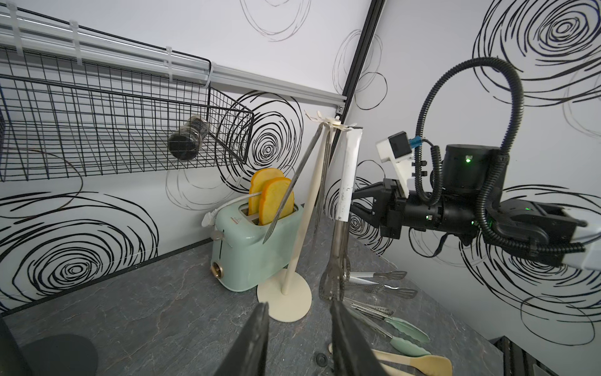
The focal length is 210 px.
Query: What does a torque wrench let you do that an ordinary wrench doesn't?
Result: It lets you tighten a fastener to a specific, measured amount of torque.
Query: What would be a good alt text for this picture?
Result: A robot arm reaches toward hanging utensils in a kitchen setup with swirl-patterned walls.
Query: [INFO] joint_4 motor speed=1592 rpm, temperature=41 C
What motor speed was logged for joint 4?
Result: The logged motor speed was 1592 rpm.
Query: I need to know: is the toaster at (251, 251) over 100 cm from the camera?
Result: no
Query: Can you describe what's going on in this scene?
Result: A black robot arm with a gripper reaches in from the right toward utensils hanging from a stand on a dark grey countertop. Nearby are a pale green toaster with two yellow slices sticking out and several utensils lying on the counter. A black wire basket hangs on a white wall decorated with black swirling circles.
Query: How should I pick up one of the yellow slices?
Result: Grip it gently by the top edge.
